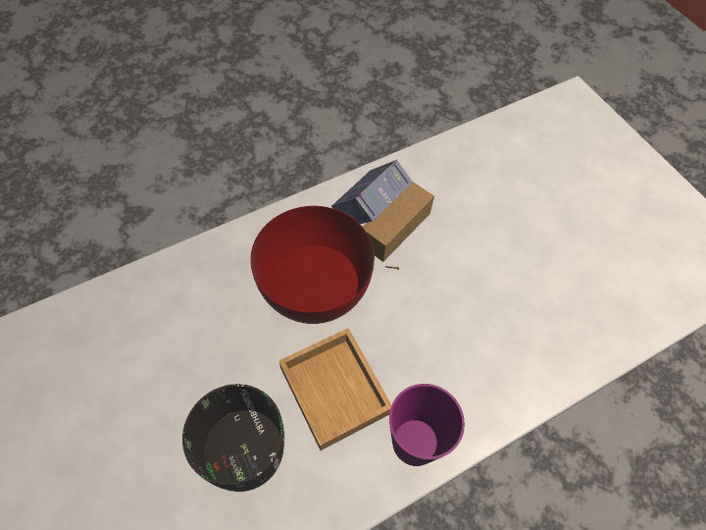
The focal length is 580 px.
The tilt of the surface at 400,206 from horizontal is 0°.
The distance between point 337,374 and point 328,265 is 0.175 m.
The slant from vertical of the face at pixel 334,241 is 27°.
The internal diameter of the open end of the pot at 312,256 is 0.172 m.
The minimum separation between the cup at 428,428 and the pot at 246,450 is 0.127 m.
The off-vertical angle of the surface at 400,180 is 53°.
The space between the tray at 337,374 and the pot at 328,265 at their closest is 0.019 m.
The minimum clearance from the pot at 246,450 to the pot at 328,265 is 0.115 m.
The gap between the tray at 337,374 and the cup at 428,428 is 0.014 m.
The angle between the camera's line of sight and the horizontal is 60°.
